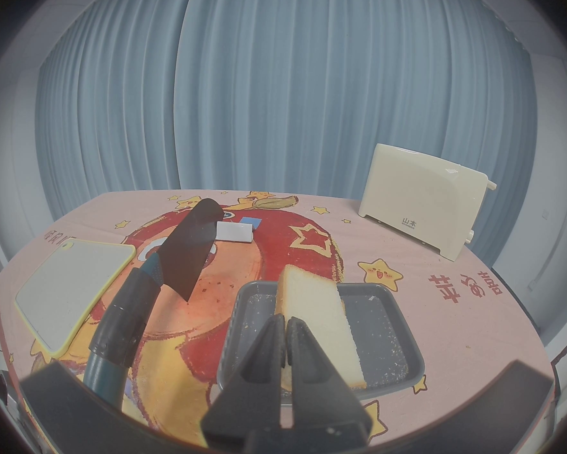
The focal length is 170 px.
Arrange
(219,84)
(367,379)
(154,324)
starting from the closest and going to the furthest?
(367,379), (154,324), (219,84)

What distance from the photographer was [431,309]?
13.8 centimetres

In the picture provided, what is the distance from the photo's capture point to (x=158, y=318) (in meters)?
0.124

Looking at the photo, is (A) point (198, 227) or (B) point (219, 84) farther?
(B) point (219, 84)

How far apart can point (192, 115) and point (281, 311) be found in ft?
3.521

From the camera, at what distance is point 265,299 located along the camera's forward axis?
6.09 inches

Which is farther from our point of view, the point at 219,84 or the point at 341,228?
the point at 219,84

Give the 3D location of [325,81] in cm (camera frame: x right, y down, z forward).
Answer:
(19.3, -70.1, 63.5)

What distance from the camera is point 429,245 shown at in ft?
0.821

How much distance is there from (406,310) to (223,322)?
18.7 centimetres

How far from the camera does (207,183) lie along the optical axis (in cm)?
94.3

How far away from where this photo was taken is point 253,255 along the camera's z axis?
219 millimetres

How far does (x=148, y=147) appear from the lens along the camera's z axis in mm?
833

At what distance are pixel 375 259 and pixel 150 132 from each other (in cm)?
128.7

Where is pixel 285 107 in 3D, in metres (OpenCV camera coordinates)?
(0.006, -0.590, 0.720)

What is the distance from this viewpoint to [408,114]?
0.654 metres

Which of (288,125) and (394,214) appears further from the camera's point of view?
(288,125)

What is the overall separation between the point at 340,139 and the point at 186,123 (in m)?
0.838

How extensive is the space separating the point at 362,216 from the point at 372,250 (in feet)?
0.410

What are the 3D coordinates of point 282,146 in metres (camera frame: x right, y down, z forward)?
(-0.008, -0.416, 0.816)

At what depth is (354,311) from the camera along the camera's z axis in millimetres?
142

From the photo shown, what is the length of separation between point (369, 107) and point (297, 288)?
95.6 centimetres

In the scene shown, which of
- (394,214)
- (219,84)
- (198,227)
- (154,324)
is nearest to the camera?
(154,324)
